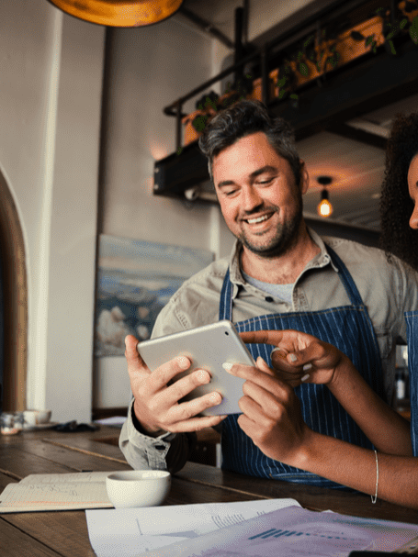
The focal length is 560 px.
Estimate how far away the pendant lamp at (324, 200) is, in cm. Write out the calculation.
Endpoints: (324, 175), (324, 217)
Real span ≈ 38.1 cm
Apparent span = 217 - 175 = 42 px
Depth = focal length * real span / apparent span = 560 * 38.1 / 42 = 508.0 cm
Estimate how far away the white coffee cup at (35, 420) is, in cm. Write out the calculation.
Endpoints: (23, 419), (50, 417)
Real span ≈ 12.3 cm
Apparent span = sqrt((50 - 23)^2 + (419 - 417)^2) = 27 px
Depth = focal length * real span / apparent span = 560 * 12.3 / 27 = 255.1 cm
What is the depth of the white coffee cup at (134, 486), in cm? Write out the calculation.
Endpoints: (106, 491), (170, 486)
Real span ≈ 11.8 cm
Apparent span = sqrt((170 - 106)^2 + (491 - 486)^2) = 64 px
Depth = focal length * real span / apparent span = 560 * 11.8 / 64 = 103.2 cm
